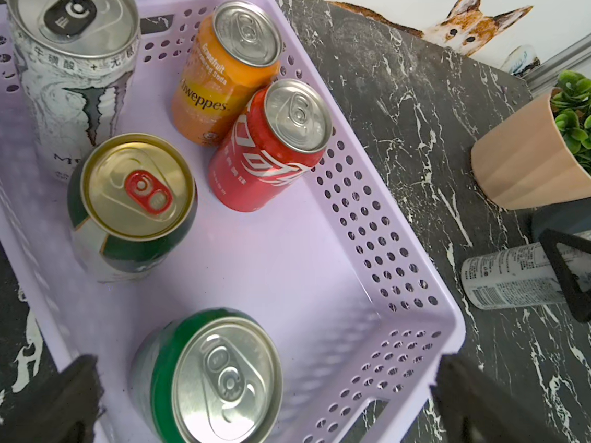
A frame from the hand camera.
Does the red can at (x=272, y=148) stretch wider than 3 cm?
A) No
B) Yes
B)
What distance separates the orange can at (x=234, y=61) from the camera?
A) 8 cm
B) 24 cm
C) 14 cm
B)
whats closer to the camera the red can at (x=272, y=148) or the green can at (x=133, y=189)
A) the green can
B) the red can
A)
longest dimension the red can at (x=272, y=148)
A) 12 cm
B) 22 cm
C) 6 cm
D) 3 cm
A)
